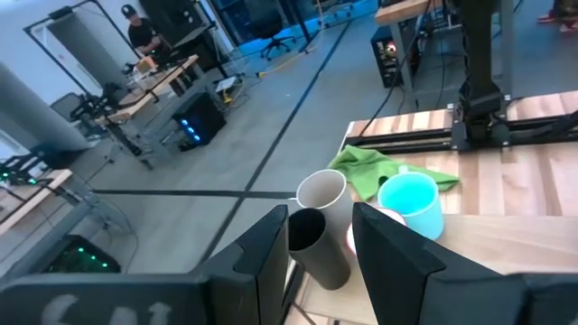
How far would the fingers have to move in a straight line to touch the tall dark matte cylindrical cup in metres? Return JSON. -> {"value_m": 0.312}
